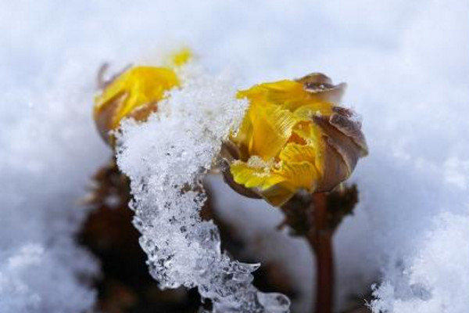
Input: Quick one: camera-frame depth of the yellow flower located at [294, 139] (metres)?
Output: approx. 0.209 meters
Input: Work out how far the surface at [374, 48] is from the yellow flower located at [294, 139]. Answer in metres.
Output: approx. 0.064 meters
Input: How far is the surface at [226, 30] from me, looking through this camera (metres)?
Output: approx. 0.280 meters
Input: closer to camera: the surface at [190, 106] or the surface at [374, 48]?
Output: the surface at [190, 106]
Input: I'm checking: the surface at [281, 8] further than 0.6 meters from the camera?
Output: no
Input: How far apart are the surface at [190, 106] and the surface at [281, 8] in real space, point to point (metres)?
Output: approx. 0.070 meters
